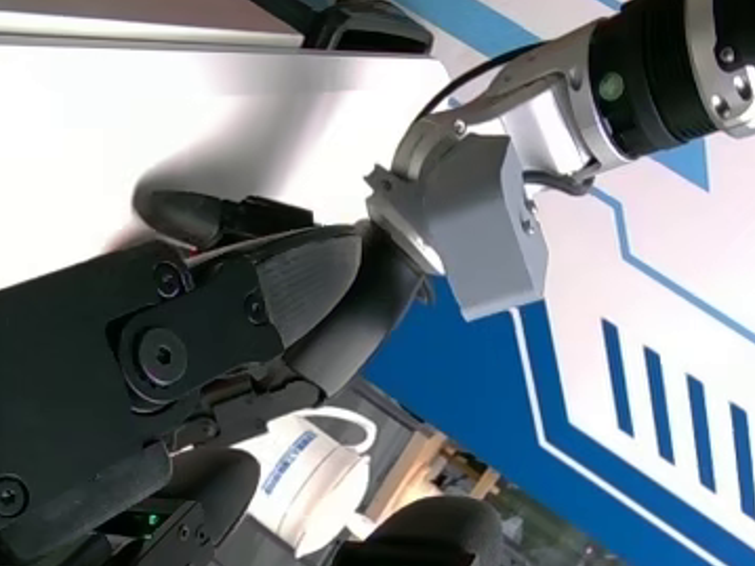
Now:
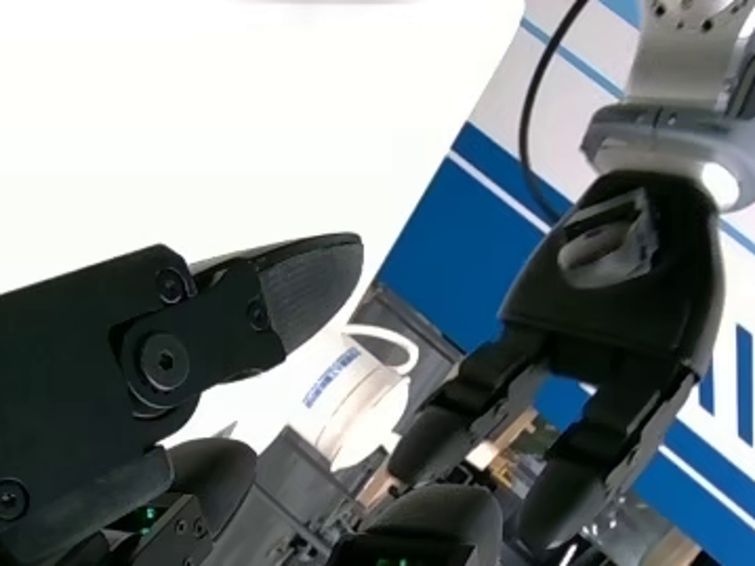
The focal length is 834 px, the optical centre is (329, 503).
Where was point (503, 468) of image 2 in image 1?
hidden
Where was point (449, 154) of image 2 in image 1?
hidden
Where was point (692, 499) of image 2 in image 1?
[662, 550]
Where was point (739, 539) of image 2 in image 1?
out of view
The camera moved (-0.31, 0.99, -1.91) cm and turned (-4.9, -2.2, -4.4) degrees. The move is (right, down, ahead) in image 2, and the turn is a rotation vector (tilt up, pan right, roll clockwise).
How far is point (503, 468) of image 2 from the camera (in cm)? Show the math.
Same point in image 1: hidden, so can't triangulate
Depth by eye ≈ 159.0 cm
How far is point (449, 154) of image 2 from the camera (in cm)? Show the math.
Same point in image 1: hidden, so can't triangulate
Depth by eye ≈ 116.2 cm
